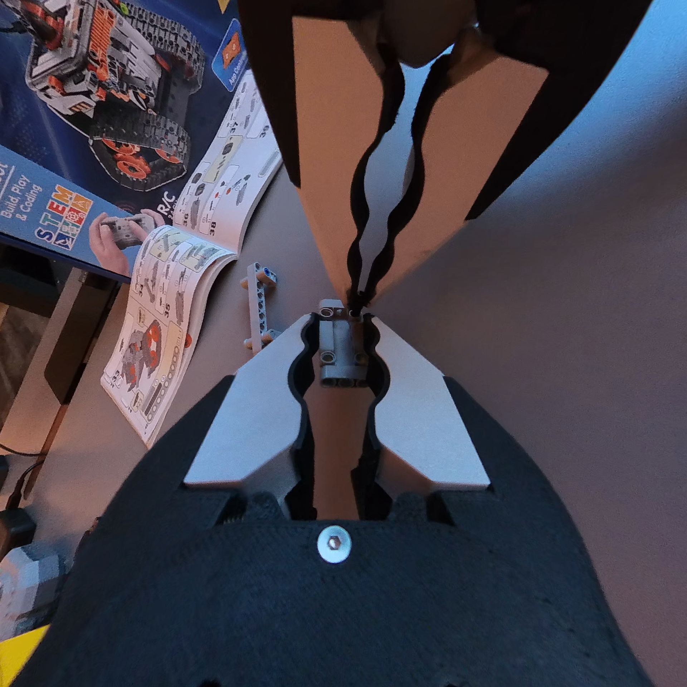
Estimate the camera's range to the pale table @ 558,335. Use centimetres. Leave out the unit.
=> 12.5
Tell me how far into the scene the grey building-block housing @ 340,353 sits, measured from the camera. Use centimetres. Leave out the unit.
=> 14.2
which one is more distant the blue toy box @ 92,111 or point 679,215
=> blue toy box @ 92,111
Given the blue pin @ 267,272 and the open instruction booklet @ 167,316, return the one farther from the camera.
=> open instruction booklet
What's the depth to point 598,6? Use centimetres. Leave out the unit.
=> 6.1
Depth estimate for point 64,438, please. Use centimetres. Leave out the unit.
=> 33.0
Point 626,464 and point 634,98: which one is nearer to the camera?
=> point 626,464
